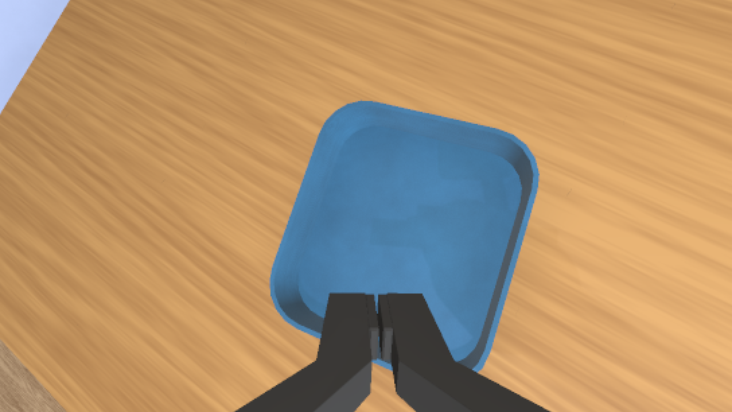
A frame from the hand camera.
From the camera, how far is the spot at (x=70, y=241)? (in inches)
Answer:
15 inches
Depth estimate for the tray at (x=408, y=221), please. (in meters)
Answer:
0.30 meters
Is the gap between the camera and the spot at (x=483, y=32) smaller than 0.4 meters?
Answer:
yes
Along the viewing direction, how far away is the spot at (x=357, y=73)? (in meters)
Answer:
0.34 meters
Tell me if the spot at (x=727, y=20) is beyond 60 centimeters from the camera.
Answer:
no
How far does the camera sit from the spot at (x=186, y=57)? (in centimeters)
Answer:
38 centimeters
